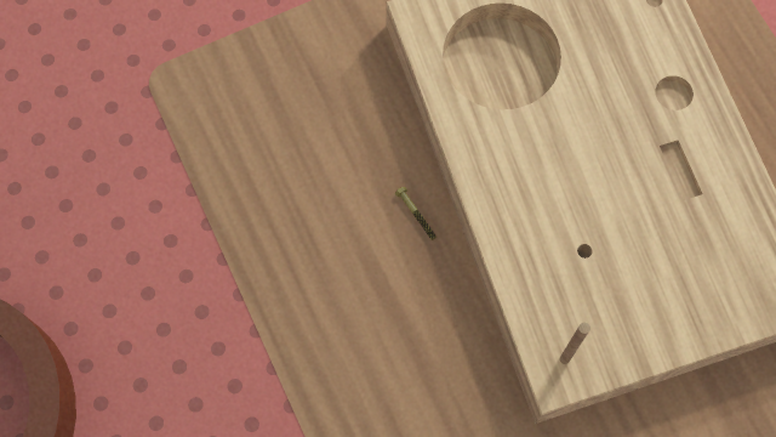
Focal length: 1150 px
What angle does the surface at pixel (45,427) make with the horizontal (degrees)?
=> 0
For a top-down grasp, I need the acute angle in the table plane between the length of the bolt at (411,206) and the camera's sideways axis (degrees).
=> 56
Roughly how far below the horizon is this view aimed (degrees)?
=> 71
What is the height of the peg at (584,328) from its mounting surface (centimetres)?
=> 5
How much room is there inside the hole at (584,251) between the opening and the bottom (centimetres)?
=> 1
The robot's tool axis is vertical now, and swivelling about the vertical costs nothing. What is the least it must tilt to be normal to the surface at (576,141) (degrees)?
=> 0
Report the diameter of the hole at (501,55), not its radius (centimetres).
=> 5
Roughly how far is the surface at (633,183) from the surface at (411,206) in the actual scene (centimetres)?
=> 9
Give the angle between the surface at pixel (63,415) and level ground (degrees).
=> 89
